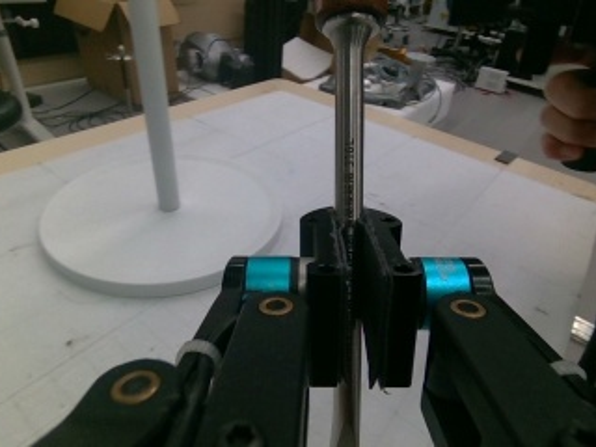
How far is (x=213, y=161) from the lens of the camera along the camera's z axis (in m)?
0.452

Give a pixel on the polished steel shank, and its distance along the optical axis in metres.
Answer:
(345,121), 0.096 metres

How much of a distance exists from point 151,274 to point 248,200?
12.6 cm

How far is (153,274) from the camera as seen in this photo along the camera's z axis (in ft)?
0.984

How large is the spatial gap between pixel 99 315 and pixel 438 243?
291 millimetres

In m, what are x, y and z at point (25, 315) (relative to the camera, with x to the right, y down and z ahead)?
(-0.185, 0.063, 0.277)

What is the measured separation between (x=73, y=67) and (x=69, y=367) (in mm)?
2671

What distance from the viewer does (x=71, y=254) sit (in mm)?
312

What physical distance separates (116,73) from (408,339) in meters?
2.427

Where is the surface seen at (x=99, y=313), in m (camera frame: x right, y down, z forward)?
(-0.137, 0.063, 0.282)

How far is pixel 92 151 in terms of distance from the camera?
0.468 meters

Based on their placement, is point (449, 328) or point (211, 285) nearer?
point (449, 328)

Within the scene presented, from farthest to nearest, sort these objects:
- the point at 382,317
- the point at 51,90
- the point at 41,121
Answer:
the point at 51,90
the point at 41,121
the point at 382,317

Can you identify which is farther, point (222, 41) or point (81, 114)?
point (222, 41)

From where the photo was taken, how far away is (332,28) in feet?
0.320

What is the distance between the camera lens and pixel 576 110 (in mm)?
220

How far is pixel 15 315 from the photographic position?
0.276 meters

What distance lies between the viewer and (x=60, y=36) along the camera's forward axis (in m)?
2.308
